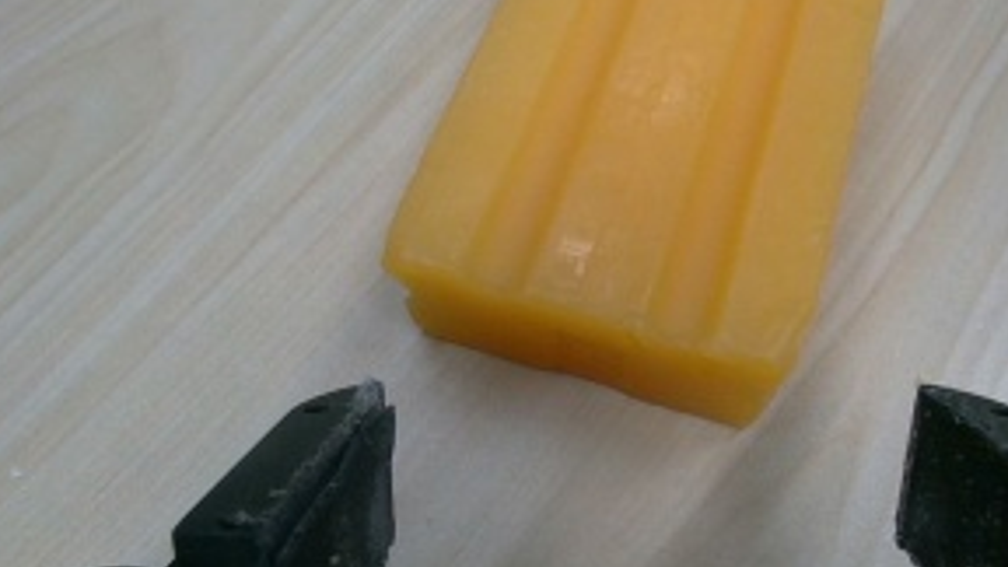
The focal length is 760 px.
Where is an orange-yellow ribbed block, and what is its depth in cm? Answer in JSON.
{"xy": [614, 225], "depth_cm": 12.5}
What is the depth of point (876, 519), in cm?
13.7
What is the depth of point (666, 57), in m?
0.138
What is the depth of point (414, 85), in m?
0.174
